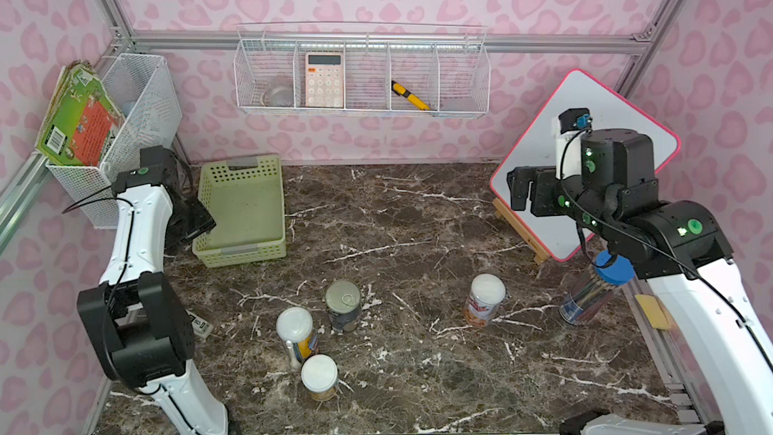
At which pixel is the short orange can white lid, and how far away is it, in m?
(319, 371), 0.787 m
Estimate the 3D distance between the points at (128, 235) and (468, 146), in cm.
95.0
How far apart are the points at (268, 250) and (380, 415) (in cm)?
43.2
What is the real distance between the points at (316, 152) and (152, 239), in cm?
74.5
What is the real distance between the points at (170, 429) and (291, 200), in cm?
58.0
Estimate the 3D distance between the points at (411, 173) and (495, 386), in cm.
59.5
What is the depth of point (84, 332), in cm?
46.9
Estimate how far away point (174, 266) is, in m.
1.018
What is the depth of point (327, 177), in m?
1.204
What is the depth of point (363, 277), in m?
0.993
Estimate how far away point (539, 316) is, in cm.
92.9
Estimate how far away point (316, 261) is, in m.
1.025
